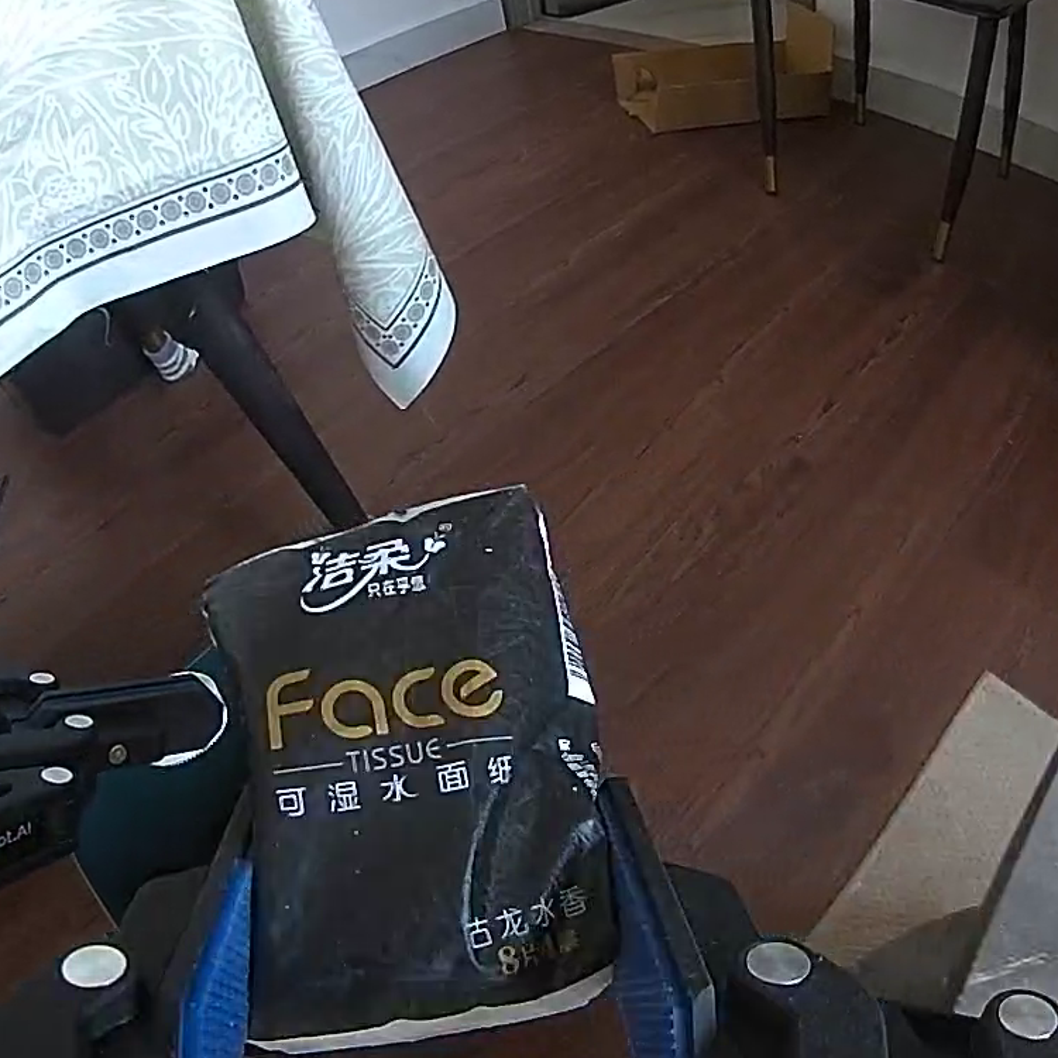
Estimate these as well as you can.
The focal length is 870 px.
Query: Before I do anything, I need to know how wide the black tissue pack is. No need to be exact.
Result: 0.04 m.
Query: The black tissue pack — depth? No need to be exact.
Result: 0.10 m.
